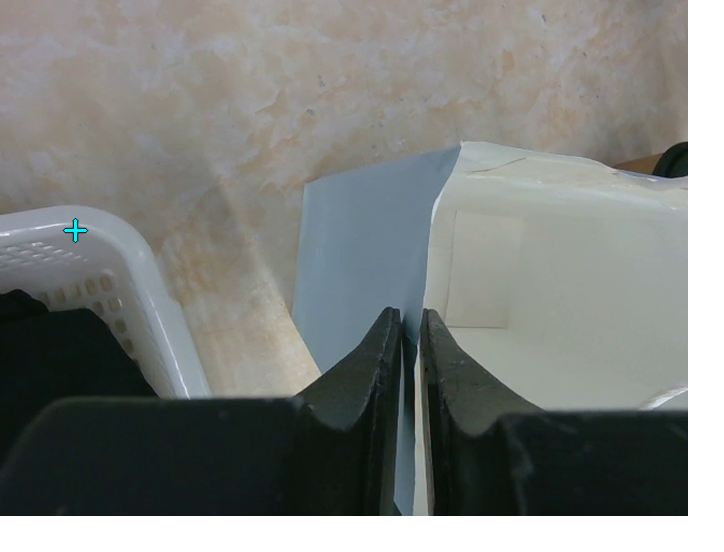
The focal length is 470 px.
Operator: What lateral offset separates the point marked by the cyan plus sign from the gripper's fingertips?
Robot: left 17.0 centimeters
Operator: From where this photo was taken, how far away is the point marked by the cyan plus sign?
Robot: 23.3 centimeters
